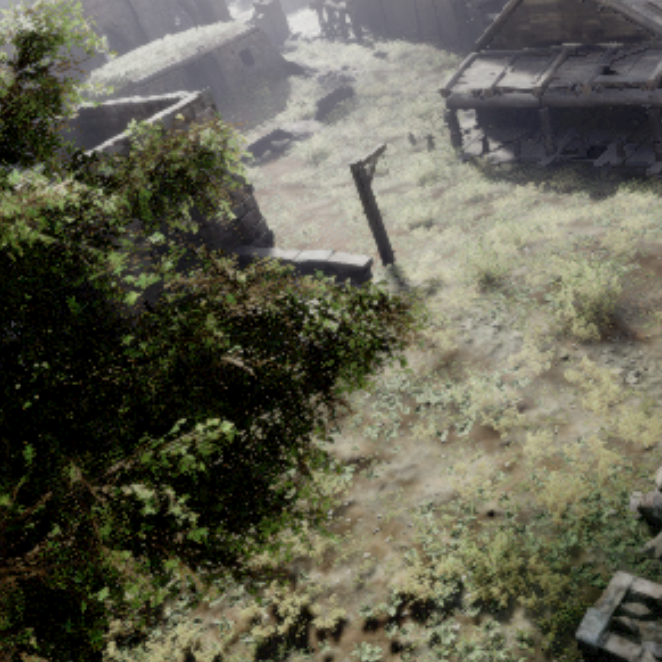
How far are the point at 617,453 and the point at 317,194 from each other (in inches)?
712

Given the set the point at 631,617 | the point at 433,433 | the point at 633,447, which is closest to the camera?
the point at 631,617

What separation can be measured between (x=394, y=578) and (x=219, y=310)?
7195mm

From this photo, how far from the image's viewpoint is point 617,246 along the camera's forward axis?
18.0 meters

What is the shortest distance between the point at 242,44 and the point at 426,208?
61.3 ft

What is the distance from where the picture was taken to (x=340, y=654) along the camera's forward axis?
11.5 metres

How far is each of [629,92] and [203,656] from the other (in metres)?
19.7

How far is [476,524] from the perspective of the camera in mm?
12780

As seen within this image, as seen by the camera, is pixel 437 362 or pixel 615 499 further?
pixel 437 362

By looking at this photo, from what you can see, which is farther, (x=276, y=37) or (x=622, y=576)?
(x=276, y=37)

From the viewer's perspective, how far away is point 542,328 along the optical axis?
1645 centimetres

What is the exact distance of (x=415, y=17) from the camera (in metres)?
41.5

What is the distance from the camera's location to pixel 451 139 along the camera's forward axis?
28.6 metres

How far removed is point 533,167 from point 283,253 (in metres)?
10.6

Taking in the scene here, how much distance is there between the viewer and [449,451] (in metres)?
14.3

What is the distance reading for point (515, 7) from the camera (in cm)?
2552

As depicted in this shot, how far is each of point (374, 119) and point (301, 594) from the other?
24937mm

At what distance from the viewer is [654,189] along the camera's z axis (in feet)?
68.5

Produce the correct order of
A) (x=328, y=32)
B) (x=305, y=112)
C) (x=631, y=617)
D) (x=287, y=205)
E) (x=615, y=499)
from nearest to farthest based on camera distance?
(x=631, y=617) < (x=615, y=499) < (x=287, y=205) < (x=305, y=112) < (x=328, y=32)

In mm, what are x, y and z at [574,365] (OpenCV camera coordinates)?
(5353, 731, 15486)

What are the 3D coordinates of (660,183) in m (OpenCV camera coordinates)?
(10.65, -4.78, 21.80)

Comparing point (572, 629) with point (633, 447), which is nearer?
point (572, 629)

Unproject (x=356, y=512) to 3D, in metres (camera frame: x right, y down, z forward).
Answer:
(0.54, 3.23, 13.77)
